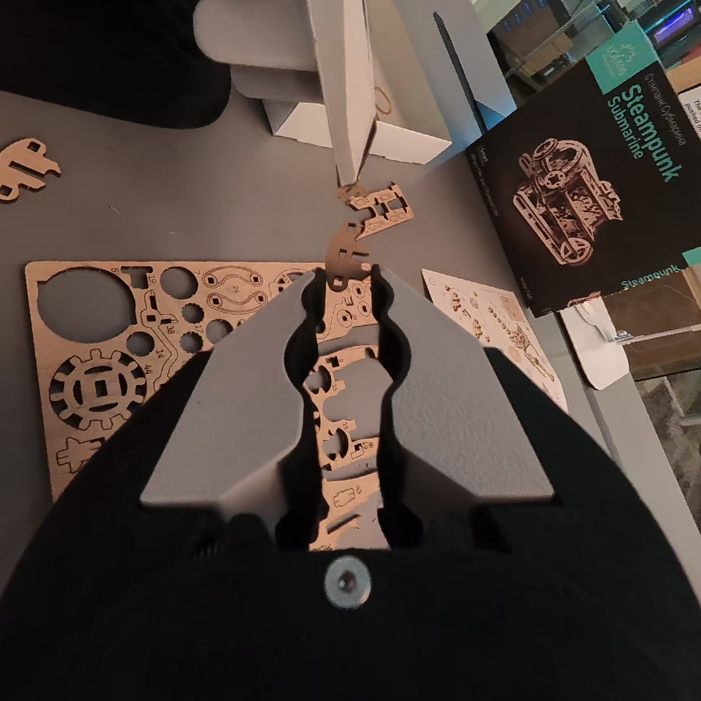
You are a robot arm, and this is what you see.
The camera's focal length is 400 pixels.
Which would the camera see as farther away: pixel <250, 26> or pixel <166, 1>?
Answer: Pixel <166, 1>.
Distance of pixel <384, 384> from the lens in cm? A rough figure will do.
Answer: 24 cm.
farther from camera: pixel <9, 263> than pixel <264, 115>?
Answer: No.
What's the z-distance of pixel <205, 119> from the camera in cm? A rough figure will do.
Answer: 20 cm.
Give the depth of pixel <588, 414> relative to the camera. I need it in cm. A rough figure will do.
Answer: 42 cm.
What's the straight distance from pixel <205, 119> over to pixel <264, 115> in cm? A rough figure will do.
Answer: 5 cm.
